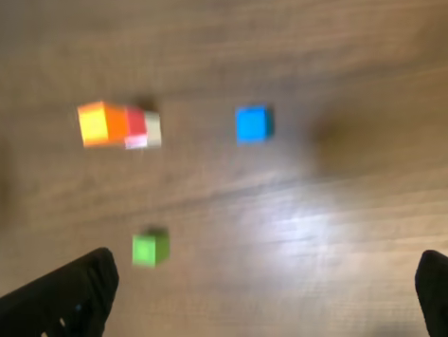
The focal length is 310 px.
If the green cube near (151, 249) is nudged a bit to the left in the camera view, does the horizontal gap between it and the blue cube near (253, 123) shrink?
no
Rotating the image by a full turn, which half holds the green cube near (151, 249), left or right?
left
